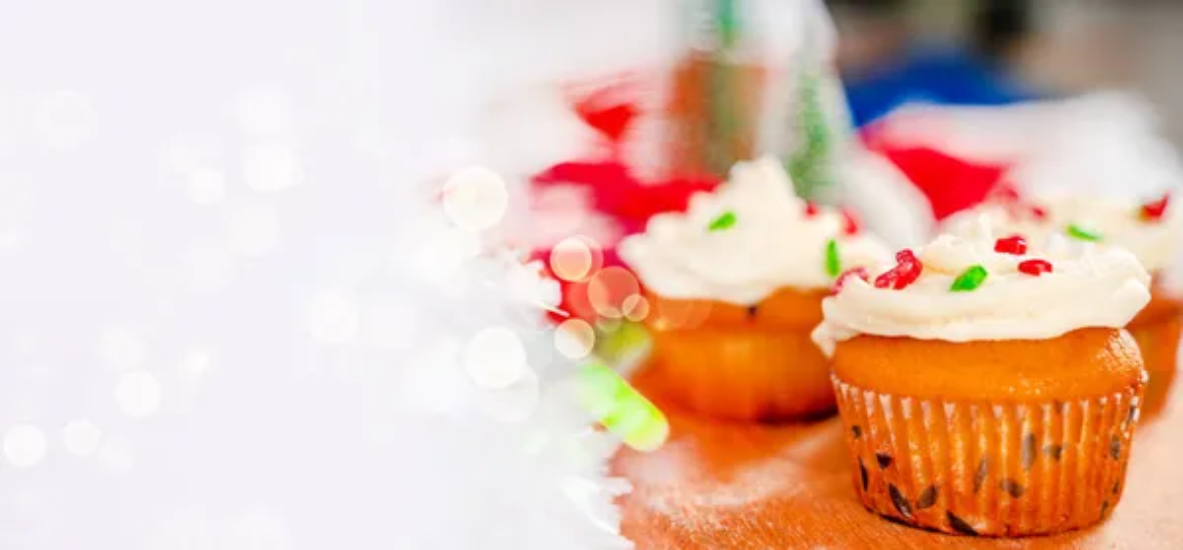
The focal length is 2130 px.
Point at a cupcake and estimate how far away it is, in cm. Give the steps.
Pixel: (988, 385)
Edges: (838, 393), (1142, 373)
Size in the image = √((1142 − 838)² + (393 − 373)²) = 305 px
Real size ≈ 6.8 cm
Distance = focal length × real size ÷ size in the image = 2130 × 6.8 ÷ 305 = 47.5 cm
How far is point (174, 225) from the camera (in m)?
0.426
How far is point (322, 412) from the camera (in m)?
0.430
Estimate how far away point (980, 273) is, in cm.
46.7
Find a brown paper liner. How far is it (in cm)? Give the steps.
Pixel: (988, 462)
Edges: (850, 450), (1126, 462)
Size in the image = √((1126 − 850)² + (462 − 450)²) = 276 px
Real size ≈ 6.1 cm
Distance = focal length × real size ÷ size in the image = 2130 × 6.1 ÷ 276 = 47.1 cm
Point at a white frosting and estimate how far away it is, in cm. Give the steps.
Pixel: (998, 294)
Edges: (825, 310), (1148, 278)
Size in the image = √((1148 − 825)² + (310 − 278)²) = 325 px
Real size ≈ 7.2 cm
Distance = focal length × real size ÷ size in the image = 2130 × 7.2 ÷ 325 = 47.2 cm
